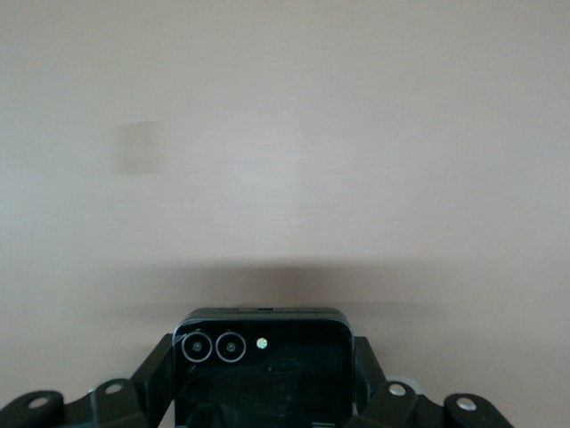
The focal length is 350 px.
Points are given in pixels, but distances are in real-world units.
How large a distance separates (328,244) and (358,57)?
0.354ft

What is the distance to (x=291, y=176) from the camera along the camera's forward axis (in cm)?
19.5

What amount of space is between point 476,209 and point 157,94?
19.3 centimetres

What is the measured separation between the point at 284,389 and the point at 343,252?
8.5 centimetres

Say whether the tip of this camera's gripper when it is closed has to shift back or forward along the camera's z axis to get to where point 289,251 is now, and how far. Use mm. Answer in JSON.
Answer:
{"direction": "forward", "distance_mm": 30}

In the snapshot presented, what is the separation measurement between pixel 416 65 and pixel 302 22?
7.0cm

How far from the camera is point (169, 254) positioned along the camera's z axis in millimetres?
194

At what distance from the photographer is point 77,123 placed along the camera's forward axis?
0.196 metres

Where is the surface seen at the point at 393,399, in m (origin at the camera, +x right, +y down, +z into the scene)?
(0.032, 0.055, 0.104)

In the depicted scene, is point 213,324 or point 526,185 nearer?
point 213,324

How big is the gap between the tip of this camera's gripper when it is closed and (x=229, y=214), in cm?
7.4

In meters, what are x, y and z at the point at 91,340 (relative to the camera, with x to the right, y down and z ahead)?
(-0.111, 0.069, 0.193)

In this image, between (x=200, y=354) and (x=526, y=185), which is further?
(x=526, y=185)

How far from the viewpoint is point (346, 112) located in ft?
0.641

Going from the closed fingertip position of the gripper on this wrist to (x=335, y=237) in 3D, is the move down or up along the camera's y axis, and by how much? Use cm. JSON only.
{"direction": "up", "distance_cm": 5.1}

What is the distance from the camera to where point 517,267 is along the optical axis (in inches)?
7.62

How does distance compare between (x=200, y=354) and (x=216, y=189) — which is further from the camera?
(x=216, y=189)

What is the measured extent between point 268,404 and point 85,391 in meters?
0.128

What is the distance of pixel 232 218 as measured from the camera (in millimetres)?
195

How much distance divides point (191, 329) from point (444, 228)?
145 mm

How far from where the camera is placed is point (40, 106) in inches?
7.71

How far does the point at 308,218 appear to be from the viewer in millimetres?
194

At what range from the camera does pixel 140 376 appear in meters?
0.119

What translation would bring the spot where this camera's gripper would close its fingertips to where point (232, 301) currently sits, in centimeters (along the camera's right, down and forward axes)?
(-2.1, -1.5, 3.0)

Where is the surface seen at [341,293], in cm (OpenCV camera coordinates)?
(3.0, 4.3, 19.4)
